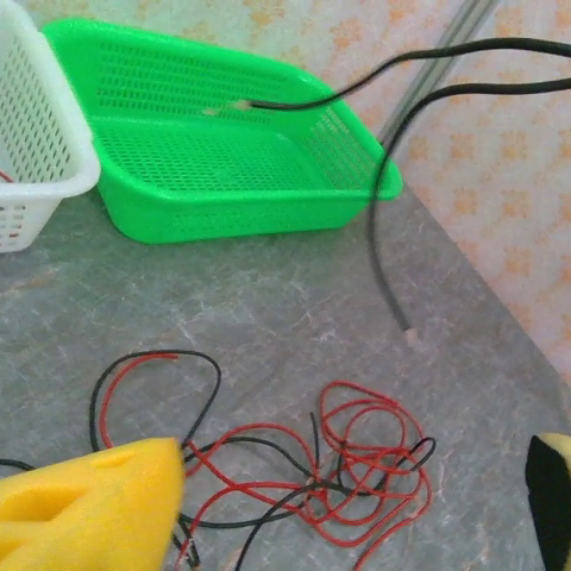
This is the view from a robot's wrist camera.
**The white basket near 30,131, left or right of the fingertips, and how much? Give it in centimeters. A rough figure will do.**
To line the gripper up with the white basket near 30,131, it needs to move 28 cm to the left.

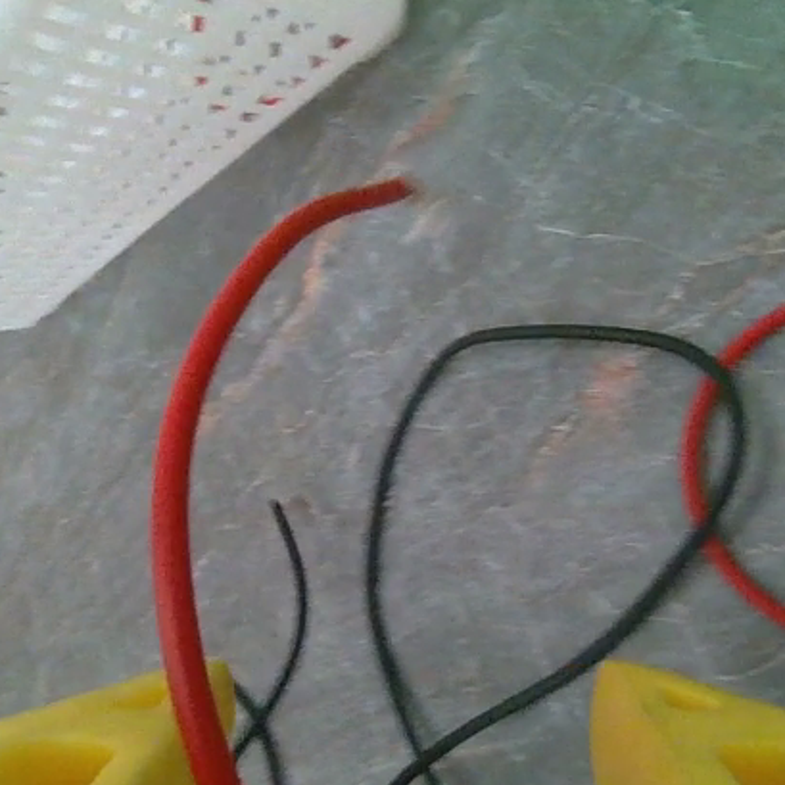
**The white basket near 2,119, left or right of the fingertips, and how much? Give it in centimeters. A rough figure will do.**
To line the gripper up with the white basket near 2,119, it needs to move 11 cm to the left.

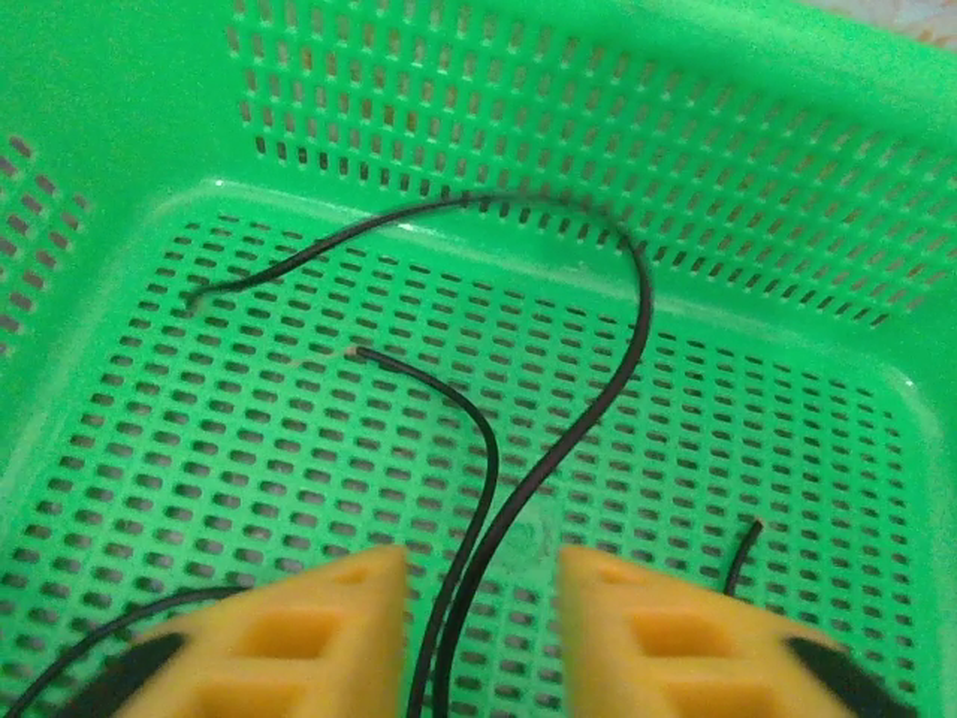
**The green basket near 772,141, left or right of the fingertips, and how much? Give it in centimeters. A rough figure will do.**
To line the gripper up with the green basket near 772,141, it needs to move 8 cm to the right.

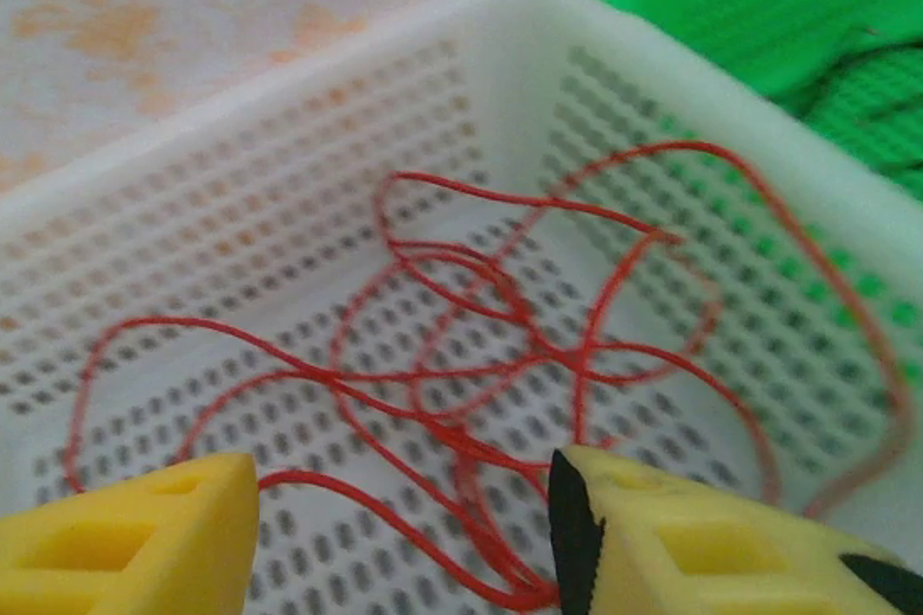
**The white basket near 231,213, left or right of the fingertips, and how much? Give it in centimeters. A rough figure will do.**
To line the gripper up with the white basket near 231,213, it needs to move 7 cm to the left.

